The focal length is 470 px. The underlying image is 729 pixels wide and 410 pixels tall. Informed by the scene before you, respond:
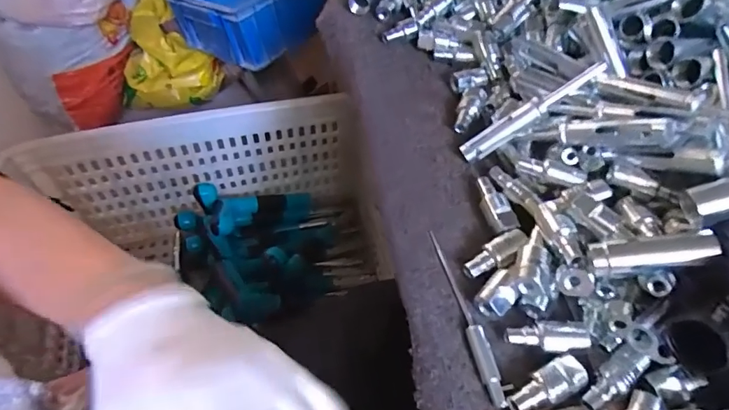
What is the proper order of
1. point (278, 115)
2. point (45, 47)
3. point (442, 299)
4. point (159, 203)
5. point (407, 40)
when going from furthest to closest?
point (45, 47)
point (159, 203)
point (278, 115)
point (407, 40)
point (442, 299)

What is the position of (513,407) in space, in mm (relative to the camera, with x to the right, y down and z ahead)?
(91, 123, 290)

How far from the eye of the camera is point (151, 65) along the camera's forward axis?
3.618 ft

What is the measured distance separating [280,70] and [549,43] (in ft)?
2.900

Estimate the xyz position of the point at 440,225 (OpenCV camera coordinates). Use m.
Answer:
(0.061, 0.016, 0.374)

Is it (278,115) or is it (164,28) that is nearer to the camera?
(278,115)

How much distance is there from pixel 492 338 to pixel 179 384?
205mm

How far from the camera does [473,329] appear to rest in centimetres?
31.7

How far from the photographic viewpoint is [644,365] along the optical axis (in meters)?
0.304

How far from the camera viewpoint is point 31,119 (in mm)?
1154

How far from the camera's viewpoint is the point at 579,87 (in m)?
0.382

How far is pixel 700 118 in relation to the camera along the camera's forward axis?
315 mm

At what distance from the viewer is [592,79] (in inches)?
14.89

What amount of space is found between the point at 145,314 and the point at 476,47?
15.29 inches

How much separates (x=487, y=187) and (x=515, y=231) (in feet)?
0.143

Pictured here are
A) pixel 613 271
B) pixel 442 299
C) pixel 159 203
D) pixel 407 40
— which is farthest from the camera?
pixel 159 203

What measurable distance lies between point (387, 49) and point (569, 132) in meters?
0.218

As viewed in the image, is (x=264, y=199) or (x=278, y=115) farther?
(x=264, y=199)

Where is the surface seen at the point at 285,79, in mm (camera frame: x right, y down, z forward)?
(-208, -333, 1222)

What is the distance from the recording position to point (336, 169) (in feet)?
3.313

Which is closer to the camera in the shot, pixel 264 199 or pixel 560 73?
pixel 560 73

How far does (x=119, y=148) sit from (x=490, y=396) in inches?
29.78

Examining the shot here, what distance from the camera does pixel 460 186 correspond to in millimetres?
395
